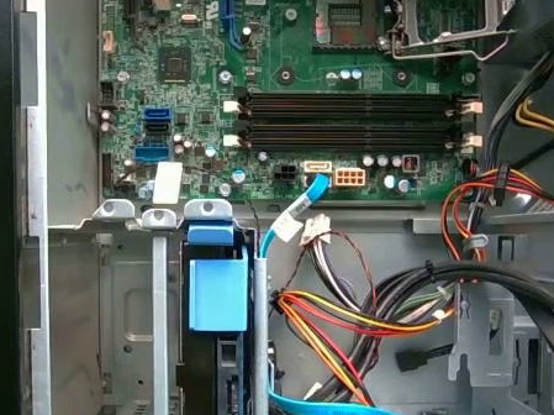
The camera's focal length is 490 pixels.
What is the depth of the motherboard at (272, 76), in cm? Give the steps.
Physical size ≈ 24.2 cm
Opposite edges: (100, 76), (478, 76)
Size in pixels = 478 − 100 = 378 px
Depth = focal length × physical size ÷ size in pixels = 490 × 24.2 ÷ 378 = 31.4 cm
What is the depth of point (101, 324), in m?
0.330
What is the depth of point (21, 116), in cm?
16.3
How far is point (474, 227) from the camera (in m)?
0.298
